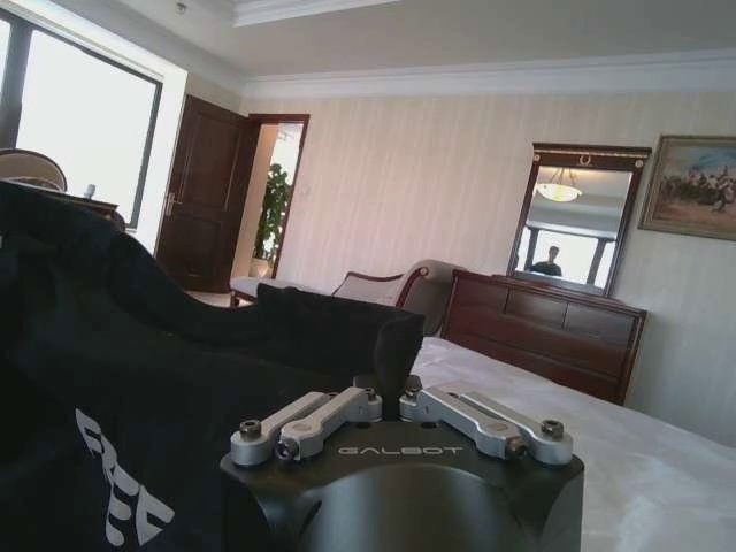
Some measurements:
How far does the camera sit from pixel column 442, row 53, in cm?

I'd estimate 351.5 cm.

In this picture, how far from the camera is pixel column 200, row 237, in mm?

4889 mm.

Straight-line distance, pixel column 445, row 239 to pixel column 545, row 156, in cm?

It comes to 95.9 cm.

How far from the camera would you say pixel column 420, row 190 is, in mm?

Its depth is about 3819 mm.

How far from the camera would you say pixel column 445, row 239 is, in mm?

Roughly 3654 mm.

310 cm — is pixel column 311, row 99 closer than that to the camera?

No

